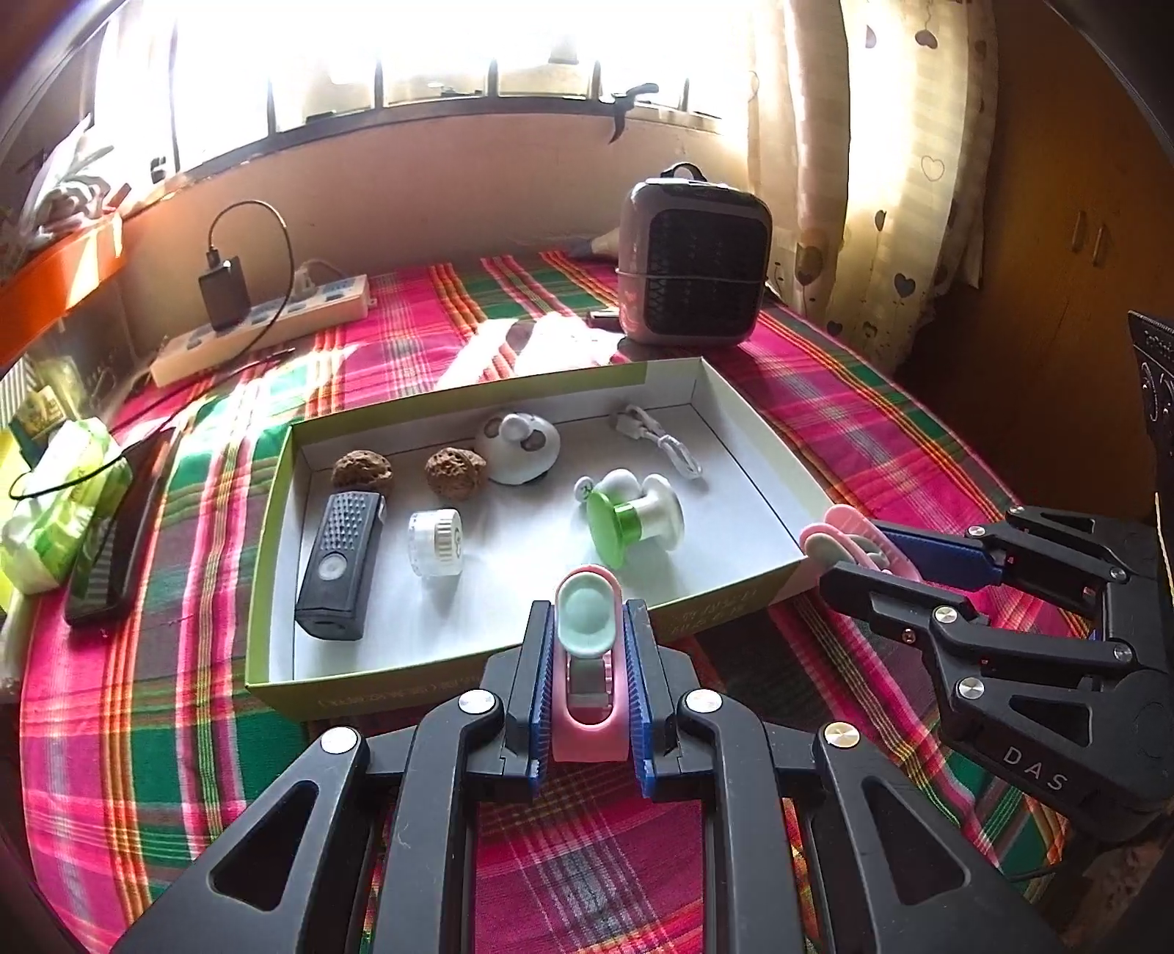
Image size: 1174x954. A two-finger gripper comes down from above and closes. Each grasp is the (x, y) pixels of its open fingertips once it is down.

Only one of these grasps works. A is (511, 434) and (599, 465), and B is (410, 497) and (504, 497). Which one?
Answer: B

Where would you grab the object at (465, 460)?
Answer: [[420, 470], [506, 505]]

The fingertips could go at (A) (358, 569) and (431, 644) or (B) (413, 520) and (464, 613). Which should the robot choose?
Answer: B

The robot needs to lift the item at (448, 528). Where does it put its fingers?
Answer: [[397, 558], [488, 557]]

